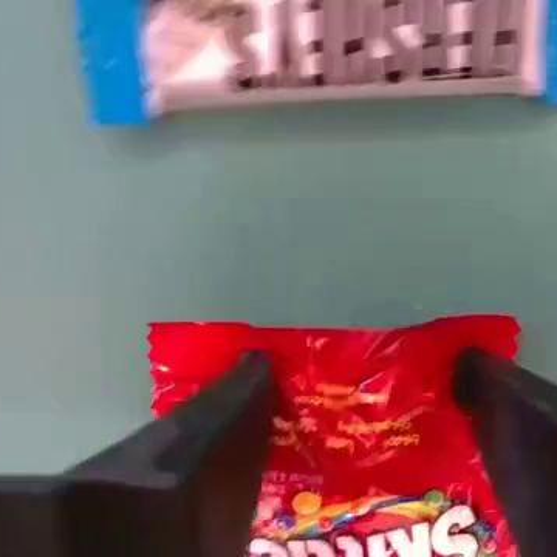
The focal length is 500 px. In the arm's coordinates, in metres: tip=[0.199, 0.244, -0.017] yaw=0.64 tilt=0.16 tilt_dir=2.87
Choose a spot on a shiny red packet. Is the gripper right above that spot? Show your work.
Shiny red packet: pixel (339, 418)
Where the gripper would land: (373, 370)
Offset right in the image: about -0.006 m
Offset up in the image: about -0.002 m
Image right, in the arm's axes = (cos(yaw), sin(yaw)) = (cos(0.64), sin(0.64)) = (0.802, 0.597)
Image up, in the arm's axes = (-sin(yaw), cos(yaw)) = (-0.597, 0.802)
Move = offset right * image right + offset up * image up = -0.006 * (0.802, 0.597) + (-0.002) * (-0.597, 0.802) = (-0.004, -0.005) m
Target = tip + move = (0.199, 0.244) + (-0.004, -0.005) = (0.195, 0.239) m
Distance to move = sqrt((-0.004)^2 + (-0.005)^2) = 0.006 m
Lined up (within 0.02 m)? 0.006 < 0.02, so yes
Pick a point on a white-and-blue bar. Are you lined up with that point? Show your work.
White-and-blue bar: pixel (324, 54)
Where the gripper would land: (373, 370)
Offset right in the image: about -0.009 m
Offset up in the image: about 0.062 m
Image right, in the arm's axes = (cos(yaw), sin(yaw)) = (cos(0.64), sin(0.64)) = (0.802, 0.597)
Image up, in the arm's axes = (-sin(yaw), cos(yaw)) = (-0.597, 0.802)
Move = offset right * image right + offset up * image up = -0.009 * (0.802, 0.597) + 0.062 * (-0.597, 0.802) = (-0.044, 0.044) m
Target = tip + move = (0.199, 0.244) + (-0.044, 0.044) = (0.155, 0.288) m
Distance to move = sqrt((-0.044)^2 + 0.044^2) = 0.062 m
Lined up (within 0.02 m)? 0.062 >= 0.02, so no
